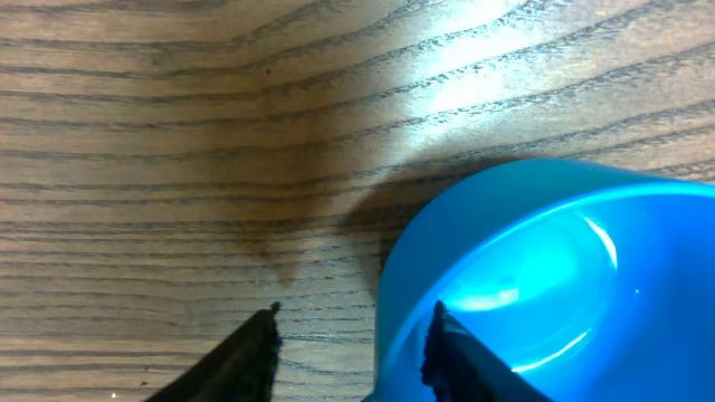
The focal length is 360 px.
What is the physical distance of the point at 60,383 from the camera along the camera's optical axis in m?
0.121

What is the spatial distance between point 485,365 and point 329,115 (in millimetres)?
68

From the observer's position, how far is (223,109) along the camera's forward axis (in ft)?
0.313

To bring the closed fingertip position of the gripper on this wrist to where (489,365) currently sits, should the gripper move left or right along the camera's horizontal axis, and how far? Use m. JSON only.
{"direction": "right", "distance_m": 0.025}

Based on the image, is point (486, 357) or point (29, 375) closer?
point (486, 357)

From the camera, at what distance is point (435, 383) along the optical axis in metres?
0.094

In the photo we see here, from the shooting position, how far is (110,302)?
112 millimetres

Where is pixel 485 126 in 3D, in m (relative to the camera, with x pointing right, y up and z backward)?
(0.034, 0.020, -0.097)

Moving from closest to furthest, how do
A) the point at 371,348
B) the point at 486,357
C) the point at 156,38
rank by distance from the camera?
the point at 486,357 → the point at 156,38 → the point at 371,348

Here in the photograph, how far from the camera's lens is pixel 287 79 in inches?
3.68

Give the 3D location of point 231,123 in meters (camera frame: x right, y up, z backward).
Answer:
(-0.034, 0.021, -0.097)

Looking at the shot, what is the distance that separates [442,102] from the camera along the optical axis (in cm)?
9.5

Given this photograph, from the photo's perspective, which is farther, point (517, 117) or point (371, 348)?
point (371, 348)

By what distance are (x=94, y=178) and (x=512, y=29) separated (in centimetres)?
11.9

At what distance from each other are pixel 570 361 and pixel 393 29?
0.354ft

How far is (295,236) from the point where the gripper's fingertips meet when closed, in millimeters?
31

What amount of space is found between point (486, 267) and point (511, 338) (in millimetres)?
26

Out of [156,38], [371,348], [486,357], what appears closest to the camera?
[486,357]

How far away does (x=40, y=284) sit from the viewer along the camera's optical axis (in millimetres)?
110

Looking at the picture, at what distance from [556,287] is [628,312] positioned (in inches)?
0.74

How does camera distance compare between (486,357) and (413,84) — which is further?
(413,84)

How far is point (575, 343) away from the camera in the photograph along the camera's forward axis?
109mm

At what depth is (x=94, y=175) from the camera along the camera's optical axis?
101 mm

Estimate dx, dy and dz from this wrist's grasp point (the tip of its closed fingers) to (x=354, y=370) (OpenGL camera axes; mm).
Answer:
(-1, -22, -24)

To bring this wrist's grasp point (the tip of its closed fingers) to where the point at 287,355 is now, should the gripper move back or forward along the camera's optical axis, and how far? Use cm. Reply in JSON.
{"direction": "forward", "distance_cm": 2.3}

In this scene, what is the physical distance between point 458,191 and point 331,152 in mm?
35

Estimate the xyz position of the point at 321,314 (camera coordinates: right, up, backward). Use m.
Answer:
(-0.012, -0.035, -0.113)
